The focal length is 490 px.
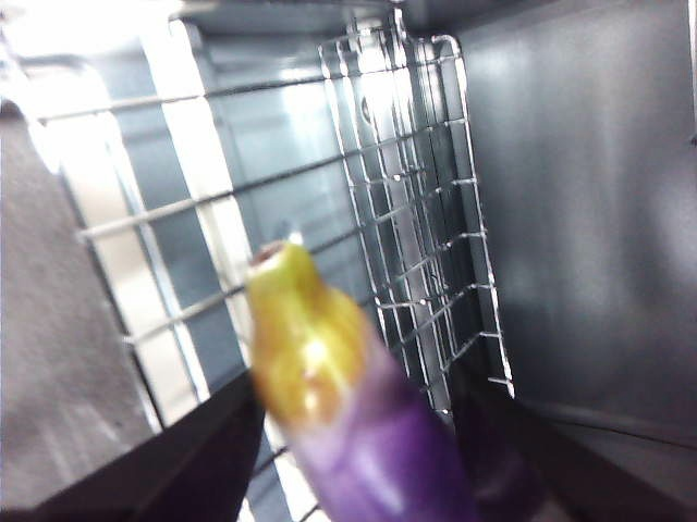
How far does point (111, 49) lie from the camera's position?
149 millimetres

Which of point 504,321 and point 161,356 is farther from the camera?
point 504,321

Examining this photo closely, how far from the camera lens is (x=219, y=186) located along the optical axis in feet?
0.557

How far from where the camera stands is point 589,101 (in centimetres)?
23.7

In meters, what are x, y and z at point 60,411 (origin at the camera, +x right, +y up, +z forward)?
(-0.094, -0.049, 0.157)

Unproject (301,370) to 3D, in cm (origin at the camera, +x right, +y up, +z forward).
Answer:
(-1.1, -2.2, 9.7)

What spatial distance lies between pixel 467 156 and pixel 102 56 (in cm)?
18.6

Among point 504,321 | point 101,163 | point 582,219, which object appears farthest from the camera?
point 504,321

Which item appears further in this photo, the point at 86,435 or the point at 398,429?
the point at 86,435

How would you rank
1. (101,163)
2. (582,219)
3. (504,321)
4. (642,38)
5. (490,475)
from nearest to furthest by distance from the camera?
(490,475), (101,163), (642,38), (582,219), (504,321)

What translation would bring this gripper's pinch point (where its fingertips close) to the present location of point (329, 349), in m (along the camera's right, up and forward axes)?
(-0.007, 0.011, -0.025)

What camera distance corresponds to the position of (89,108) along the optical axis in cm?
14.7

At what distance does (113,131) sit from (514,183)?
197 mm

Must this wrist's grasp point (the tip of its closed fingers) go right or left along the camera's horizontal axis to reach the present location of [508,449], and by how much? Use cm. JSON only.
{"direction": "right", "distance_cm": 2.5}

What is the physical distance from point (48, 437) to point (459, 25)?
0.249 metres

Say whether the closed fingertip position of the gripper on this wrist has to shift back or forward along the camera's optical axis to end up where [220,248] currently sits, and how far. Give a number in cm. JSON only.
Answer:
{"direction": "forward", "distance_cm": 5.2}

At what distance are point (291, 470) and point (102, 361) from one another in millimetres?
79

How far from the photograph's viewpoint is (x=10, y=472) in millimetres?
146

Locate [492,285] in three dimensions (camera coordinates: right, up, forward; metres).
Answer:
(0.081, -0.016, 0.295)

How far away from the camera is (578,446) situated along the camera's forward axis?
8.1cm

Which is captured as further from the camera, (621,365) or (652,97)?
(621,365)

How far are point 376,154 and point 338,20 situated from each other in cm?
6.6

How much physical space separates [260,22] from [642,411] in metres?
0.281

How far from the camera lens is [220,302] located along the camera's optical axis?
17.9 centimetres

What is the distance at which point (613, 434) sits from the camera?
0.294 m

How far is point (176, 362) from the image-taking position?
16.8cm

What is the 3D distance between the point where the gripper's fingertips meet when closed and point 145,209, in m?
0.092
